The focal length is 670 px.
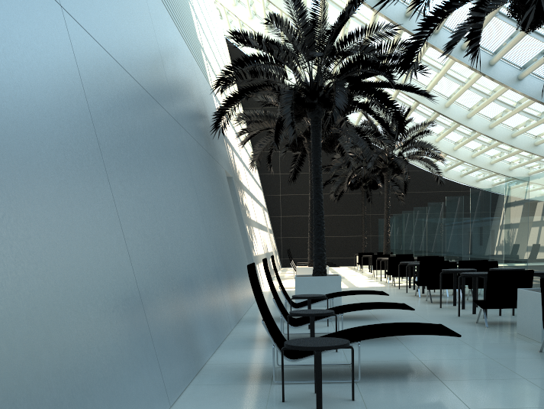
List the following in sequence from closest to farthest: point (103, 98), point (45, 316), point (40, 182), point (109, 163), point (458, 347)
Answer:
point (45, 316) < point (40, 182) < point (109, 163) < point (103, 98) < point (458, 347)

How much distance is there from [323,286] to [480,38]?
7.13 meters

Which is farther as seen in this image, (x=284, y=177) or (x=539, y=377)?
(x=284, y=177)

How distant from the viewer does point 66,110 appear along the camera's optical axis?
4927 mm

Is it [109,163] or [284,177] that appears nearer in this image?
[109,163]

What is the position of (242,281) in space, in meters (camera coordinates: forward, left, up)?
(14.02, 0.63, -1.62)

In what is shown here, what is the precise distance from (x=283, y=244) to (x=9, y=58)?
116 feet

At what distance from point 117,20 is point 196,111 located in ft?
19.1

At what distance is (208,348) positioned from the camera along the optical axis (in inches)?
311

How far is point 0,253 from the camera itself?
3.17m

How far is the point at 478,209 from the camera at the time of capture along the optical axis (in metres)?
16.9

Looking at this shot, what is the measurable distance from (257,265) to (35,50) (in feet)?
50.4

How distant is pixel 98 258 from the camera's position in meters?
4.62

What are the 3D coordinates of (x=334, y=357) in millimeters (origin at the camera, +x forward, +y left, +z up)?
(7663, -735, -1784)

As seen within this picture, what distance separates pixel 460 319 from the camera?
1110cm

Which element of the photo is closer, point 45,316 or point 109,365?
point 45,316

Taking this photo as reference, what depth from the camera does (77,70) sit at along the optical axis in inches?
218

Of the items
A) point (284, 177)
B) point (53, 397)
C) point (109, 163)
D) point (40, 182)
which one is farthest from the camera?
point (284, 177)

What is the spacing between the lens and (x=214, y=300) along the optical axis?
9.45 m

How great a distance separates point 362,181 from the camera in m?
36.0

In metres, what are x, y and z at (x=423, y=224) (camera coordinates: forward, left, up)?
(25.37, -5.77, -0.75)

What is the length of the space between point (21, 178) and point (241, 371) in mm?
3842

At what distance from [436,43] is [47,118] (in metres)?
18.1
